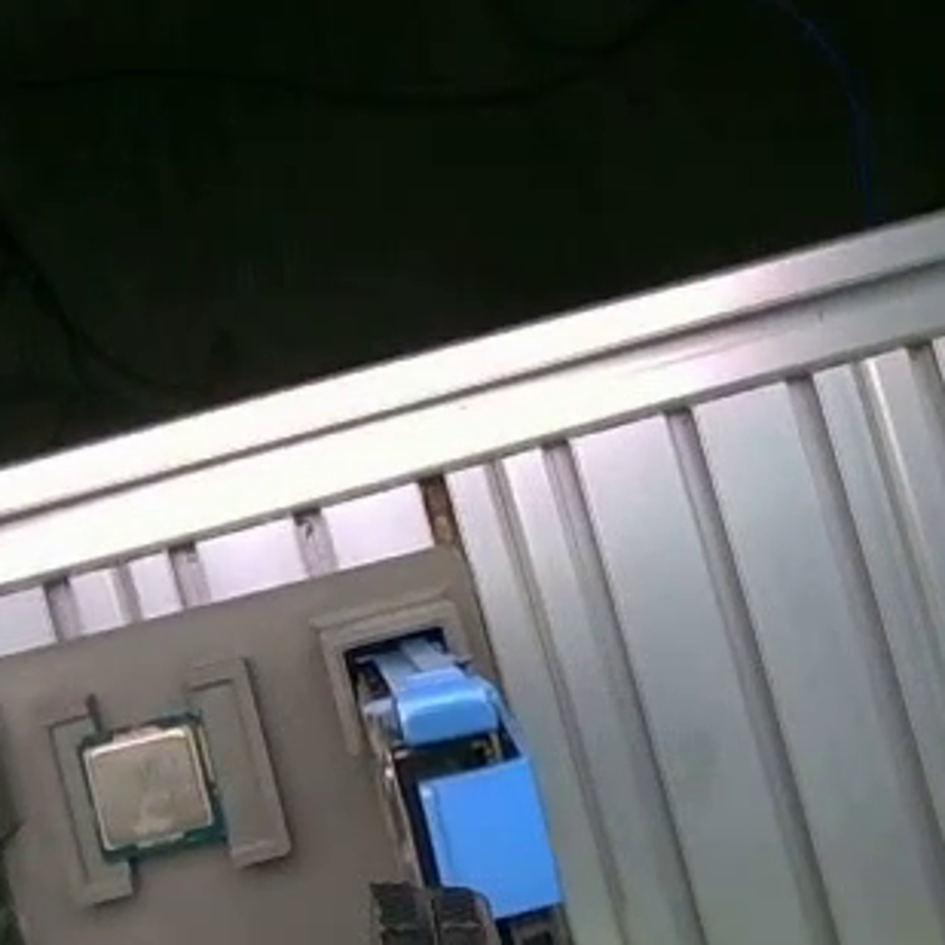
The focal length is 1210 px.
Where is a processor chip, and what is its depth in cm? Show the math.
Location: (151, 781)
Edge pixels: (138, 730), (164, 850)
Size in pixels = sqrt((164 - 138)^2 + (850 - 730)^2) = 123 px
Physical size ≈ 3.6 cm
Distance = focal length * physical size / size in pixels = 1210 * 3.6 / 123 = 35.4 cm
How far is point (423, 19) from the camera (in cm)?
122.3
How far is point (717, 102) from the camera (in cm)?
123.0
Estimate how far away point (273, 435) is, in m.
0.374
